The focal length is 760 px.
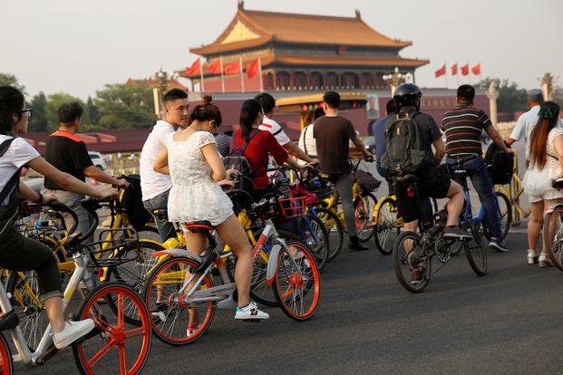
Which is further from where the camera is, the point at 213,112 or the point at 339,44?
the point at 339,44

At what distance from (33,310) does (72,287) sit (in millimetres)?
964

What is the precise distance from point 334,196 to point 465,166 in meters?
1.43

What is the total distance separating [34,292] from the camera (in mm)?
4821

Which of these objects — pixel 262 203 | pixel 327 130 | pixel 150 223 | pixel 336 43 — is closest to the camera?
pixel 262 203

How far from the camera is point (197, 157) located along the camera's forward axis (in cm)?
458

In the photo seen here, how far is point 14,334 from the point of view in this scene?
11.6 feet

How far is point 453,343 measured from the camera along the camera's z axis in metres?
4.46

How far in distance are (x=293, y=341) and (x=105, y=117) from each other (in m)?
53.5

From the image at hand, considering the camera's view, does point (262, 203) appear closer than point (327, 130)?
Yes

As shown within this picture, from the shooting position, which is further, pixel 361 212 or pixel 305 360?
pixel 361 212

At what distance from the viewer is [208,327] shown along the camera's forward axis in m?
4.96

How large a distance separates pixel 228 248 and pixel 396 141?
63.2 inches

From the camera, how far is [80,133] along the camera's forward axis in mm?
45277

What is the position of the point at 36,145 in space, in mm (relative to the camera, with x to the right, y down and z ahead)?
(-14220, -2450, 44058)

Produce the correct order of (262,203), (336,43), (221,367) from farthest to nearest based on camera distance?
(336,43)
(262,203)
(221,367)

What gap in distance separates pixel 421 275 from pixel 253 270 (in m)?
1.56

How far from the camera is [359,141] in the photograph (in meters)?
7.92

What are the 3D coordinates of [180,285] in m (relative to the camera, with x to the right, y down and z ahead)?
(-0.62, 0.60, 4.64)

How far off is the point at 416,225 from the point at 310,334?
1.63 metres

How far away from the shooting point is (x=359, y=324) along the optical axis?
16.5ft

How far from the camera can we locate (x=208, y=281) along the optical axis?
15.5 ft

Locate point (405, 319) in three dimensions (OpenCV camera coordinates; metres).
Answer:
(0.83, 0.88, 5.10)
